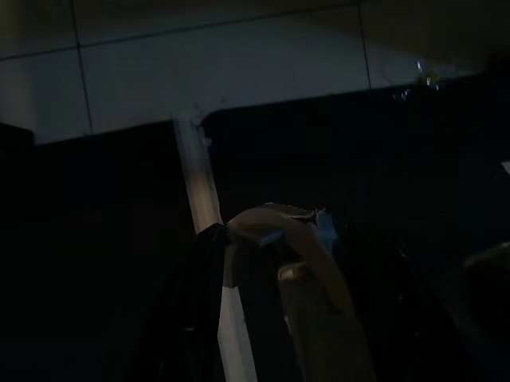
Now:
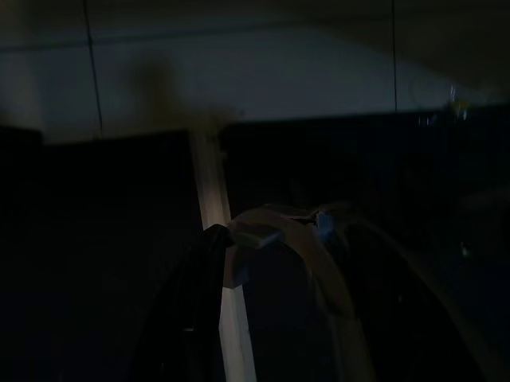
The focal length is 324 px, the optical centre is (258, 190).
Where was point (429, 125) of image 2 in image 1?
[404, 100]
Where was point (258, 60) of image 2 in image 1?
[235, 51]
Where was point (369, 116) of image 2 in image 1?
[345, 95]
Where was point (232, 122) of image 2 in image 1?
[214, 110]
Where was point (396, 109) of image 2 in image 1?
[370, 87]
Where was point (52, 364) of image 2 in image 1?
[46, 367]
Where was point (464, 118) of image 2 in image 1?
[437, 92]
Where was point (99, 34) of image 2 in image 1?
[86, 39]
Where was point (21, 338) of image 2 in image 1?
[14, 341]
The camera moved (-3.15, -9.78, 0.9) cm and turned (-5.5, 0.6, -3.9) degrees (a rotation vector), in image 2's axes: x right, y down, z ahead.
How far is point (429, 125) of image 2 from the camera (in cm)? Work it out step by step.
In image 1: (404, 100)
Lens distortion: small
Without the rotation = (404, 100) rotated by (5.5, -0.6, 3.9) degrees = (411, 76)
Parallax in y = 76 - 125 = -49 px
Pixels from centre = 76 - 190 = -114 px
Depth = (focal length × move down - pixels from centre × move ahead) / parallax = (324 × (-9.78) - (-114) × 0.9) / (-49) = (-3168.72 - (-102.6)) / (-49) = -3066.12 / (-49) = 62.6 cm
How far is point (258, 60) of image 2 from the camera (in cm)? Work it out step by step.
In image 1: (235, 51)
Lens distortion: small
Without the rotation = (235, 51) rotated by (5.5, -0.6, 3.9) degrees = (241, 11)
Parallax in y = 11 - 60 = -49 px
Pixels from centre = 11 - 190 = -179 px
Depth = (focal length × move down - pixels from centre × move ahead) / parallax = (324 × (-9.78) - (-179) × 0.9) / (-49) = (-3168.72 - (-161.1)) / (-49) = -3007.62 / (-49) = 61.4 cm
